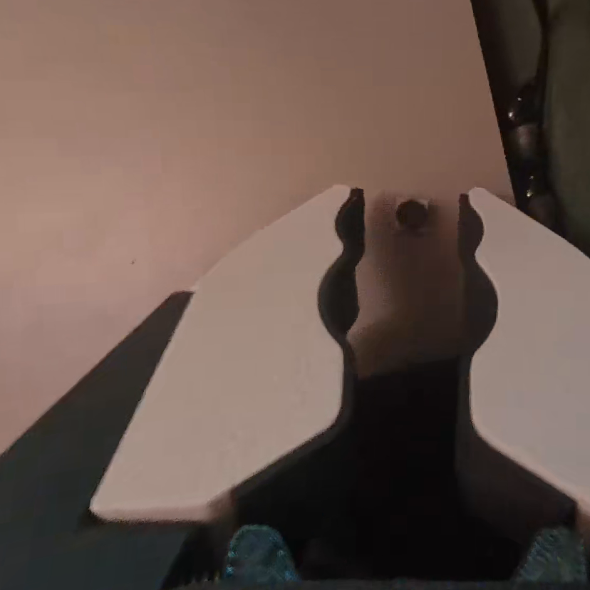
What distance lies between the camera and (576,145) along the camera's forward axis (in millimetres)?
120

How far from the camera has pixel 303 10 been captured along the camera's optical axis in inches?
6.00

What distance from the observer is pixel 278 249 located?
10.6cm

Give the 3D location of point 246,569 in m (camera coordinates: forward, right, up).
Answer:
(0.062, -0.003, -0.026)

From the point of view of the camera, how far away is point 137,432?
78 millimetres

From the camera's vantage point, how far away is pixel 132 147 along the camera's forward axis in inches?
6.60

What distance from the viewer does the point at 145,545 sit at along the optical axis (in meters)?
0.066

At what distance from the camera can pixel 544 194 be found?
142 millimetres

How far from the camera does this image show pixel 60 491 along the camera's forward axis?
73 mm

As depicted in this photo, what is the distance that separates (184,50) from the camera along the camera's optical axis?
0.162 metres
